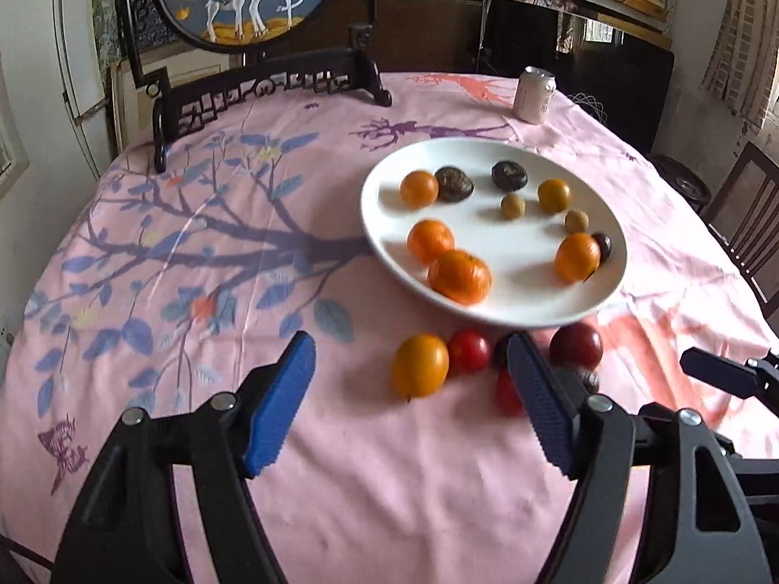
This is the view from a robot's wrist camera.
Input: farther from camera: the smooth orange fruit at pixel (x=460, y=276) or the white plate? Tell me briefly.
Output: I think the white plate.
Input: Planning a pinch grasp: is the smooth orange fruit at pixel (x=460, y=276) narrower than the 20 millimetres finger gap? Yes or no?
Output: No
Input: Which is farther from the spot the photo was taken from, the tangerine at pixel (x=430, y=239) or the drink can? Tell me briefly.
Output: the drink can
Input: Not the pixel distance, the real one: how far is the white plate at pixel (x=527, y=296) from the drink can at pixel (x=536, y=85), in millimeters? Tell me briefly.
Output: About 393 millimetres.
